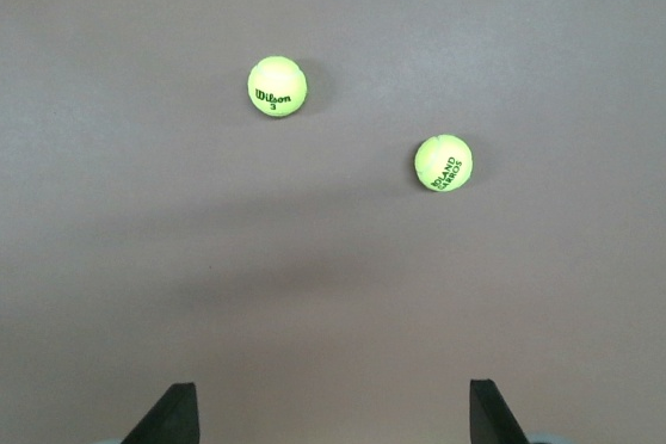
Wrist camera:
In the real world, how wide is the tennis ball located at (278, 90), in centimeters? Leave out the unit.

6.5

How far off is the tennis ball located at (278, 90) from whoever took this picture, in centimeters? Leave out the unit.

52.0

